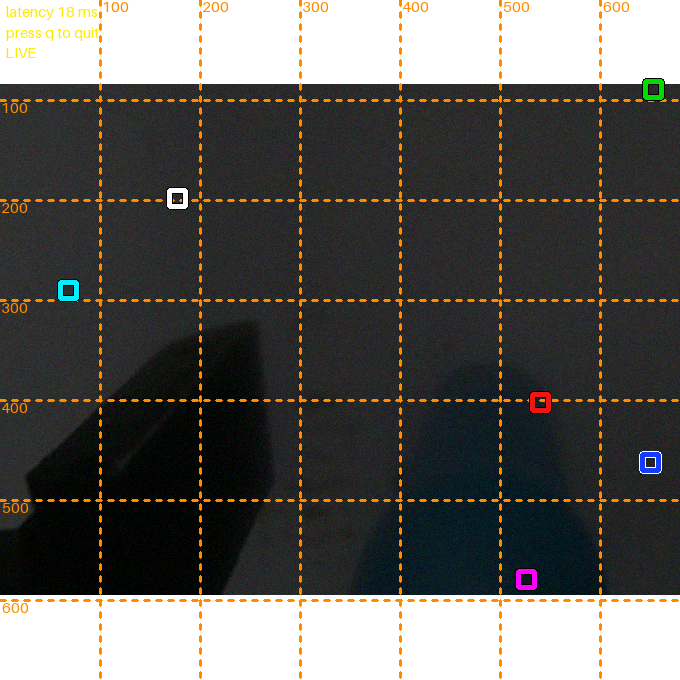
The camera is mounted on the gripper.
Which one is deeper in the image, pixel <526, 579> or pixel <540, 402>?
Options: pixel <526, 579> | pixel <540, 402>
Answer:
pixel <540, 402>
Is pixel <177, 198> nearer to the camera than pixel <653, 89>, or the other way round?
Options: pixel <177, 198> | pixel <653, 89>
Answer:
pixel <653, 89>
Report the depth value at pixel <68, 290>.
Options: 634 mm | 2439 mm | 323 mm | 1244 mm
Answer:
323 mm
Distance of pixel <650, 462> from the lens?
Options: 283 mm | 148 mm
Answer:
283 mm
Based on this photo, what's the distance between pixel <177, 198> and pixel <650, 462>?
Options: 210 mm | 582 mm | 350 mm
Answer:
210 mm
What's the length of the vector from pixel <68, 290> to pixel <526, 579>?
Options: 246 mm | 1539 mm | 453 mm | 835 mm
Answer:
246 mm
